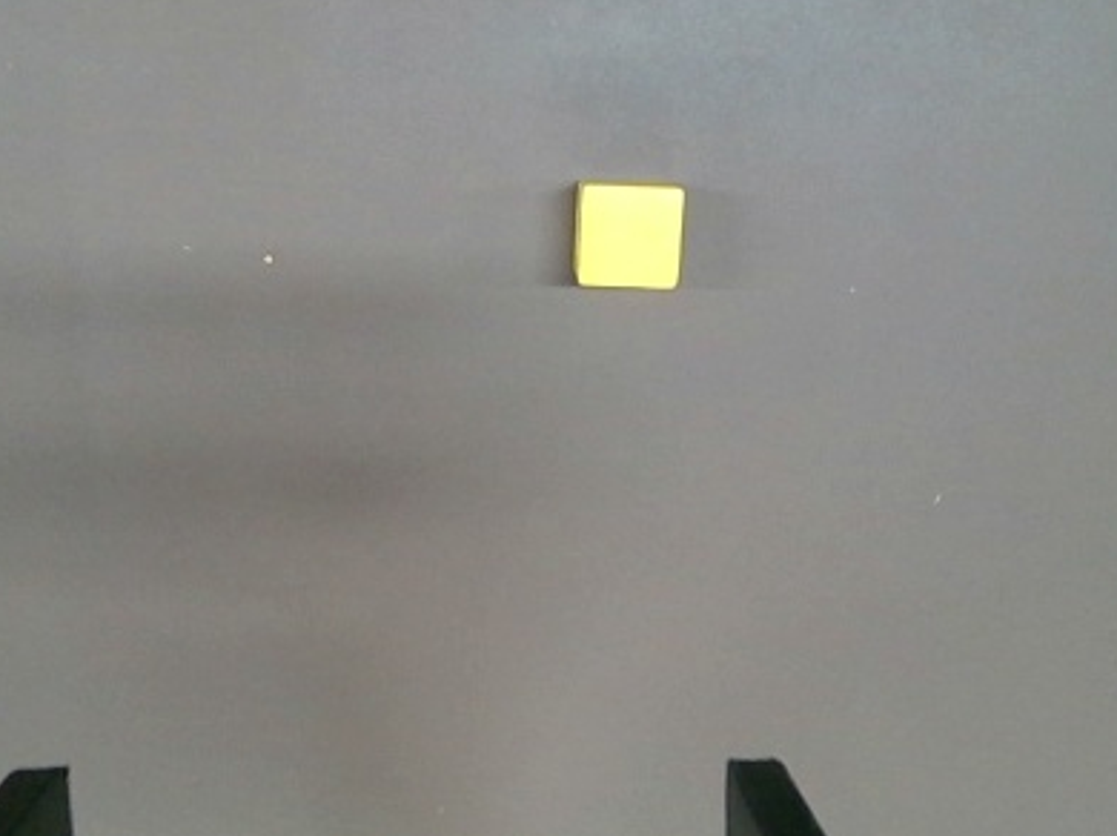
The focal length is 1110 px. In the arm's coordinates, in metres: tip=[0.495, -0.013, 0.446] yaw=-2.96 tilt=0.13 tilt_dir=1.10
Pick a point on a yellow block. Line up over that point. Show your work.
Yellow block: at (628, 224)
Spot straight below the gripper: (509, 312)
Offset right in the image ≈ 0.060 m
Offset up in the image ≈ 0.051 m
Image right, in the arm's axes = (cos(yaw), sin(yaw)) = (cos(-2.96), sin(-2.96)) = (-0.984, -0.181)
Image up, in the arm's axes = (-sin(yaw), cos(yaw)) = (0.181, -0.984)
Move = offset right · image right + offset up · image up = 0.060 · (-0.984, -0.181) + 0.051 · (0.181, -0.984) = (-0.050, -0.061) m
Goal = tip + move = (0.495, -0.013) + (-0.050, -0.061) = (0.445, -0.074) m
Distance to move = √((-0.050)² + (-0.061)²) = 0.079 m
Lined up before moving (within 0.02 m)? 0.079 ≥ 0.02, so no
